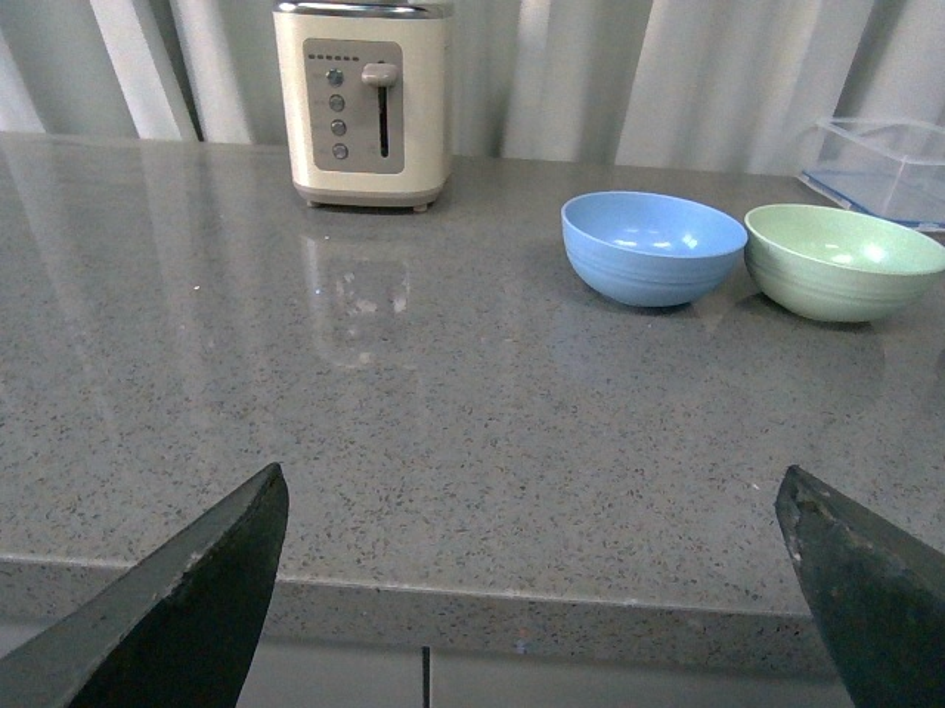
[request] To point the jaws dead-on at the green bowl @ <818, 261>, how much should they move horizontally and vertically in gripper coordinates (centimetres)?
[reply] Go 21.4cm to the right and 6.2cm down.
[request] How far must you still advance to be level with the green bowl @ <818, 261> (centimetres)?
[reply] 28.0cm ahead.
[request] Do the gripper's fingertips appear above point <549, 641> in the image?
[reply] Yes.
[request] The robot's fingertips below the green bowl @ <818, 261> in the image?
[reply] Yes.
